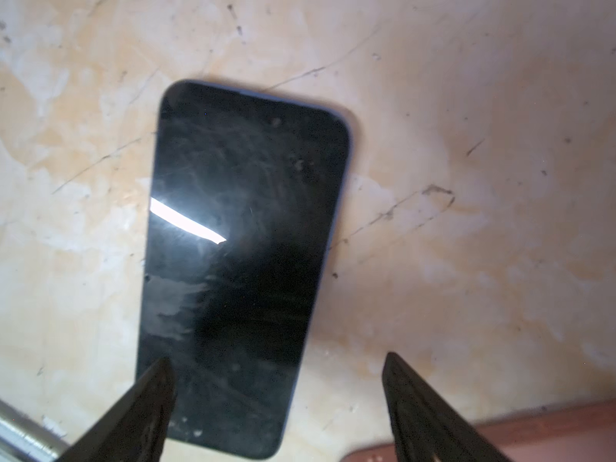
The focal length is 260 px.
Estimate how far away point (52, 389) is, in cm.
13.0
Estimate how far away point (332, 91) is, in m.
0.10
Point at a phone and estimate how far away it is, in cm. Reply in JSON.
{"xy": [253, 153], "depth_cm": 9.7}
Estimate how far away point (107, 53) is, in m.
0.10
